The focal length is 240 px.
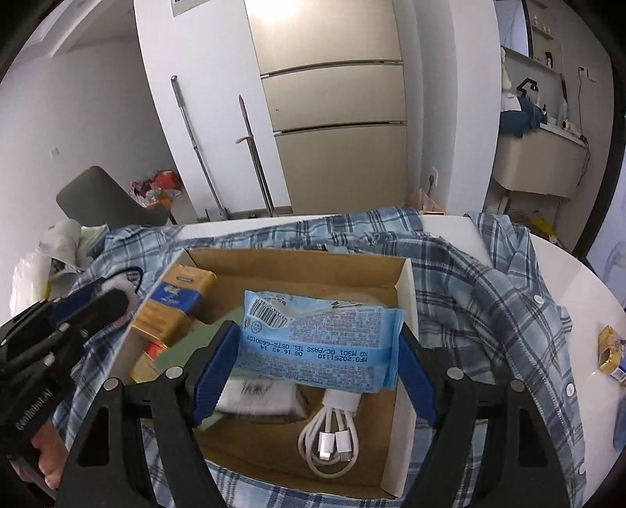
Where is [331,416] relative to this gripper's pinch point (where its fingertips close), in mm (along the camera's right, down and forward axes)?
(12, 63, 1)

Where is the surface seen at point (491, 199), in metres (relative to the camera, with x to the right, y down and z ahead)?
(1.316, -0.454, 1.359)

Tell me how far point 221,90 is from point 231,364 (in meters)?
1.564

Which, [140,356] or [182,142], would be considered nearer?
[140,356]

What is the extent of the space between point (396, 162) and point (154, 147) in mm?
3105

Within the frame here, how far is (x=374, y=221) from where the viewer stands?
0.307 m

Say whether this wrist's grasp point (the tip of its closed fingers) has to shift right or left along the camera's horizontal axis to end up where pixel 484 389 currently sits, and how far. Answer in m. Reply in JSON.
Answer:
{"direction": "right", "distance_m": 0.061}

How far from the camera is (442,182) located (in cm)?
107.3

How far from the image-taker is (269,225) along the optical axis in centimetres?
34.0

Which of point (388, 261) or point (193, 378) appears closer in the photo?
point (193, 378)

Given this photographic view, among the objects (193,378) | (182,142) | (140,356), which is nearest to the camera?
(193,378)

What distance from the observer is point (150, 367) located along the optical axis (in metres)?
0.163

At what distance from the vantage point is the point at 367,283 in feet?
0.728

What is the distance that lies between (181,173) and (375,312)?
187.1 cm

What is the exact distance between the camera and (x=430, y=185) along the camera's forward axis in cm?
125.4

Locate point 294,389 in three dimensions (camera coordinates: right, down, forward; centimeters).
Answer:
(-0.9, 6.6, 11.1)

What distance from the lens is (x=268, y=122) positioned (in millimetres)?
1265

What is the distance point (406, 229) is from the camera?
28.7 cm

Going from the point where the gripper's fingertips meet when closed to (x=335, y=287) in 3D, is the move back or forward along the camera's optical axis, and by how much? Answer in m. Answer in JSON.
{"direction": "forward", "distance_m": 0.103}

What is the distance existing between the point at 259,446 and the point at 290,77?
38.34 inches

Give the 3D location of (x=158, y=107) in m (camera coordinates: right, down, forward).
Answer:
(-1.056, -1.058, 1.147)

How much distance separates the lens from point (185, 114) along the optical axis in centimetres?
120.6

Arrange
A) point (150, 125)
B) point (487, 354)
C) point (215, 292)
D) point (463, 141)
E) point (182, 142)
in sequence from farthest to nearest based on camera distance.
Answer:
1. point (150, 125)
2. point (182, 142)
3. point (463, 141)
4. point (215, 292)
5. point (487, 354)

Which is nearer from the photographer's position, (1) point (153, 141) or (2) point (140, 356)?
(2) point (140, 356)

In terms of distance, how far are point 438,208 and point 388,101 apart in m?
0.647

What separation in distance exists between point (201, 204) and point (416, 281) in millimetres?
1843

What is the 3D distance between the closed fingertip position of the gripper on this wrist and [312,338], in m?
0.027
